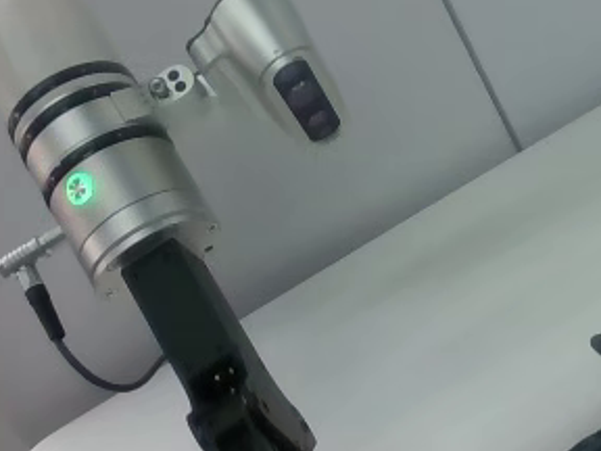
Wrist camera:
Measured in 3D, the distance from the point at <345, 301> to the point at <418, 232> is 79 mm.
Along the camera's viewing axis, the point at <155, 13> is 799 mm out.
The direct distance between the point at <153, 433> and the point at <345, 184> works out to 214 mm.
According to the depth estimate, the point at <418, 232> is 827 mm from the camera.
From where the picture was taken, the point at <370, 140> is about 852 mm away.
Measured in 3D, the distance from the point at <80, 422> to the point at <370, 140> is 264 mm.
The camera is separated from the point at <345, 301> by 782 mm.
